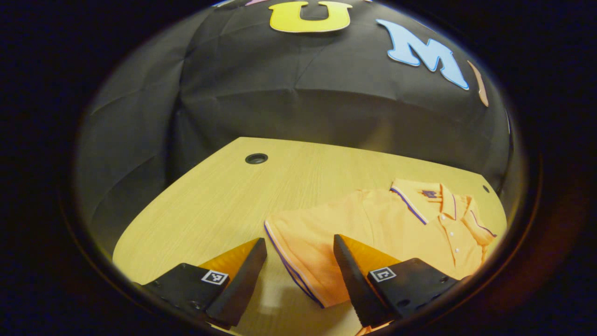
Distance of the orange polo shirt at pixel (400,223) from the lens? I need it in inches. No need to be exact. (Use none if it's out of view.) approximately 7 in
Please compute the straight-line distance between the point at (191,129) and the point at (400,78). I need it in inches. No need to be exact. approximately 35 in
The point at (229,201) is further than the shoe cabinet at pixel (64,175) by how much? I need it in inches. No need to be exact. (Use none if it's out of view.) none
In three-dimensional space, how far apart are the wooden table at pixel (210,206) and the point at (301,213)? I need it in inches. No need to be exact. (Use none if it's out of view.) approximately 6 in
